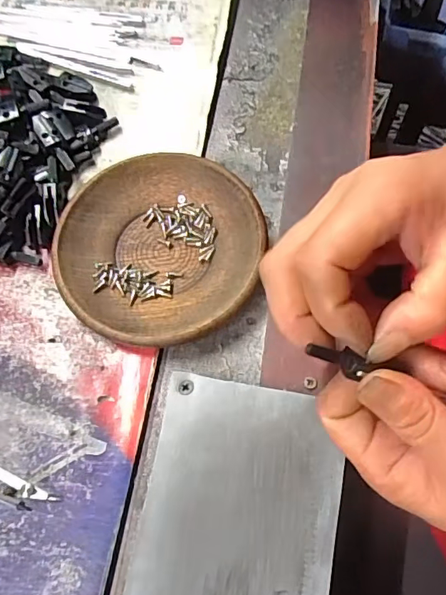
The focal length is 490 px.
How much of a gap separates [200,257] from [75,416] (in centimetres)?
11.0

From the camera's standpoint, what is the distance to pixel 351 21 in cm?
34.3

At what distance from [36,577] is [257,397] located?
0.137 m

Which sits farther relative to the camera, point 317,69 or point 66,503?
point 317,69

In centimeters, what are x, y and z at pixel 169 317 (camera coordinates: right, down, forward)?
(-2.8, 1.2, 26.8)

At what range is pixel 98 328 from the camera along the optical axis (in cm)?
26.2

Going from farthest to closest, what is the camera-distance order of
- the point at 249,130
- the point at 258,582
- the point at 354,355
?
the point at 249,130
the point at 258,582
the point at 354,355

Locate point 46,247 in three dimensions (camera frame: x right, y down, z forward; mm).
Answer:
(-100, -27, 297)

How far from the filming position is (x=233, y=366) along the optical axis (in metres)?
0.266

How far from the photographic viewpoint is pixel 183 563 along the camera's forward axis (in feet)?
0.719

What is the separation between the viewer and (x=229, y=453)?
0.241 meters

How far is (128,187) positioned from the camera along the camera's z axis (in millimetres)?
300

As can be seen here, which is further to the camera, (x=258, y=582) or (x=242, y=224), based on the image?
(x=242, y=224)

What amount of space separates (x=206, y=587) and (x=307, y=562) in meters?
0.048

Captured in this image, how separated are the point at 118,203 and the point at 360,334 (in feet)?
0.574

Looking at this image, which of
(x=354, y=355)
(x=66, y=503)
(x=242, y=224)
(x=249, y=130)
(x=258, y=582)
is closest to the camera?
(x=354, y=355)

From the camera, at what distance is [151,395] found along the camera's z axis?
0.263 metres

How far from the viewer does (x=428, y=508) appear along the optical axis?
0.191m

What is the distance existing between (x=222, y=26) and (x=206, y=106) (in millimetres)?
66

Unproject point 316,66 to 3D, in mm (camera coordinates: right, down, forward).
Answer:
(64, -152, 335)

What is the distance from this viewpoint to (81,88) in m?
0.335

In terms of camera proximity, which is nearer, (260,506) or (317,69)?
(260,506)

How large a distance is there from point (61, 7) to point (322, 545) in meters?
0.385
